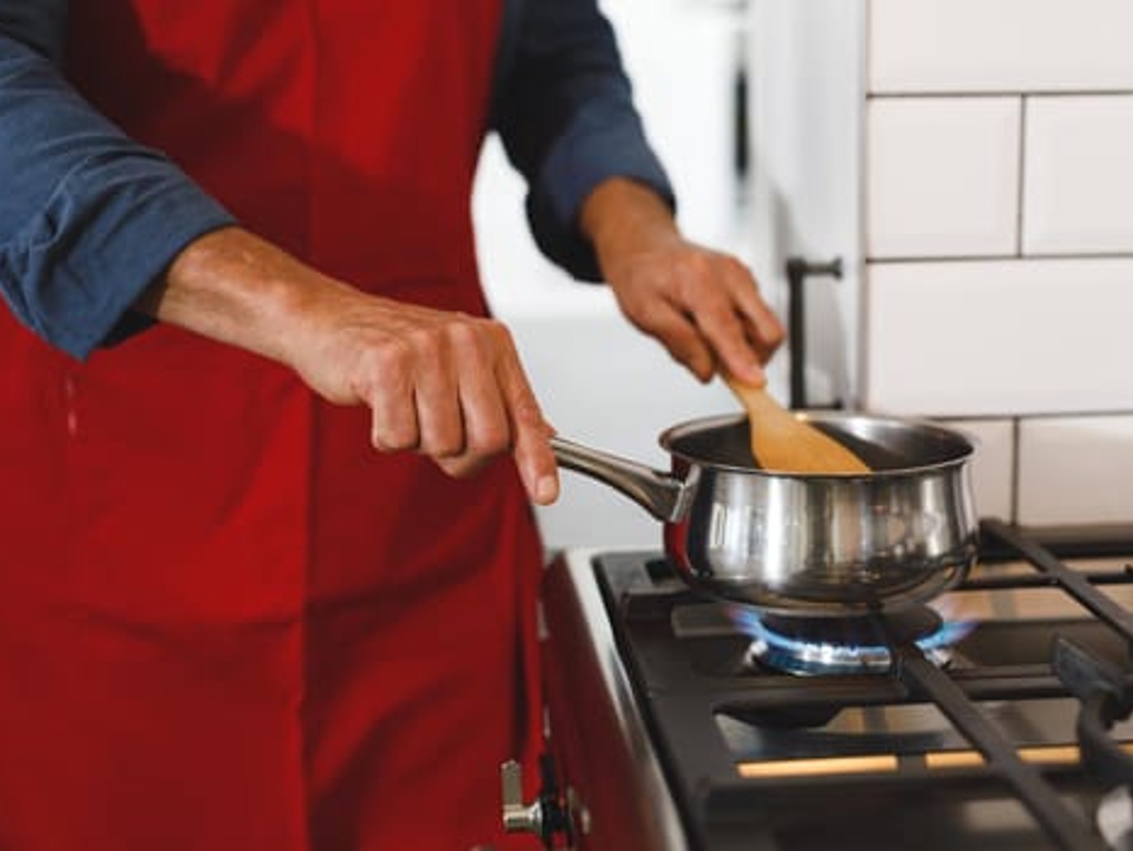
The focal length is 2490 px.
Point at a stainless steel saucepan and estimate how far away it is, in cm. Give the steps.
Location: (805, 514)
Endpoints: (557, 460), (976, 528)
Apparent size = √((976 - 557)² + (528 - 460)²) = 424 px
Physical size ≈ 21.6 cm
Depth = focal length · physical size / apparent size = 2490 · 21.6 / 424 = 126.8 cm
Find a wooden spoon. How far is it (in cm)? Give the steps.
Location: (791, 438)
Endpoints: (723, 378), (859, 472)
Apparent size = √((859 - 723)² + (472 - 378)²) = 165 px
Physical size ≈ 9.2 cm
Depth = focal length · physical size / apparent size = 2490 · 9.2 / 165 = 138.8 cm
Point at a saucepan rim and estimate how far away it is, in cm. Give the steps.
Location: (854, 441)
Endpoints: (660, 441), (976, 446)
Apparent size = √((976 - 660)² + (446 - 441)²) = 316 px
Physical size ≈ 17.3 cm
Depth = focal length · physical size / apparent size = 2490 · 17.3 / 316 = 136.3 cm
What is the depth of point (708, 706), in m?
1.210
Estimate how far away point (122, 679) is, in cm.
144.7
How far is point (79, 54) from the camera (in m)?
1.421
